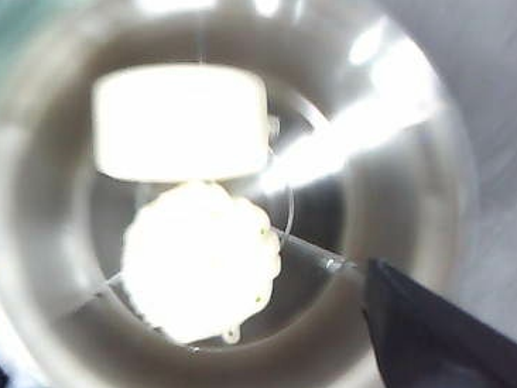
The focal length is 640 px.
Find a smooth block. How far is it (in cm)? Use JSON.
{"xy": [180, 122], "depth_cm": 21.3}
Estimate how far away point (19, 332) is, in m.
0.20
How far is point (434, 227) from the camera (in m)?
0.20
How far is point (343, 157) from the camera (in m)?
0.24
